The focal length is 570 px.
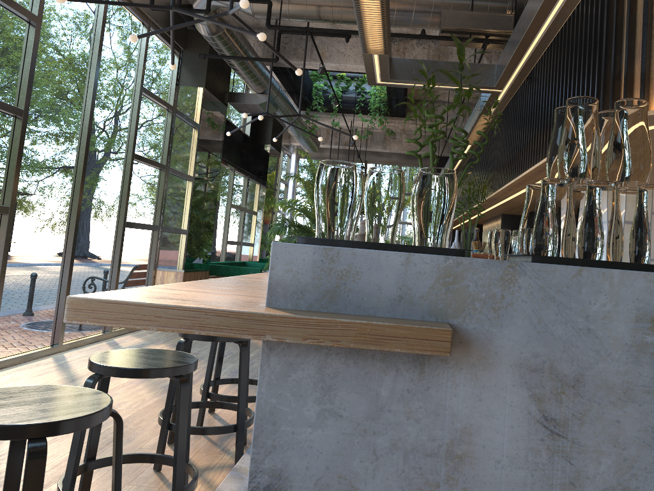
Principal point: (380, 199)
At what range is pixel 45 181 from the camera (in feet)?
17.0

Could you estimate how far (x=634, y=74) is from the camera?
3.18m

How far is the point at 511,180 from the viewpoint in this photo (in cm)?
605

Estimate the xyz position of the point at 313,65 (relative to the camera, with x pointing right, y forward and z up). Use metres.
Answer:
(-1.03, 8.65, 2.05)

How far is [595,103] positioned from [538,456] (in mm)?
839

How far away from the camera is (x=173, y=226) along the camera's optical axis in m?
7.61

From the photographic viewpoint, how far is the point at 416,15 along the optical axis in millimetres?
5641

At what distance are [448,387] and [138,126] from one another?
6.54 meters

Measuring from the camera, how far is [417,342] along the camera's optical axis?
1173 millimetres

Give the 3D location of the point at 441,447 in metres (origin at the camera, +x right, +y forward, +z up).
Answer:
(0.13, 1.26, -0.55)

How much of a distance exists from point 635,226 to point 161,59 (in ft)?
23.6

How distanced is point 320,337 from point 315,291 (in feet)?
0.50

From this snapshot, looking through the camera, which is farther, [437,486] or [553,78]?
[553,78]

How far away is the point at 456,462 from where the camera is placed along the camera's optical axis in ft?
4.13

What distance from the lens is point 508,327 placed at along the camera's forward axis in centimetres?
129

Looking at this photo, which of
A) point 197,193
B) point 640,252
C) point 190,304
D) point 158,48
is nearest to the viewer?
point 190,304

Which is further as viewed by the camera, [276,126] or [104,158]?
[276,126]

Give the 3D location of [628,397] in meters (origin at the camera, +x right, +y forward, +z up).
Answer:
(0.55, 1.26, -0.44)

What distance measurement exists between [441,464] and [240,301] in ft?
1.96

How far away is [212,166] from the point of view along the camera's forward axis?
837 cm

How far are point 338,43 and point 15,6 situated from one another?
4.67 metres

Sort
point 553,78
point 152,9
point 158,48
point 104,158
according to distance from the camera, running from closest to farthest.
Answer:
point 553,78 → point 152,9 → point 104,158 → point 158,48

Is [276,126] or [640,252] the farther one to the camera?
[276,126]
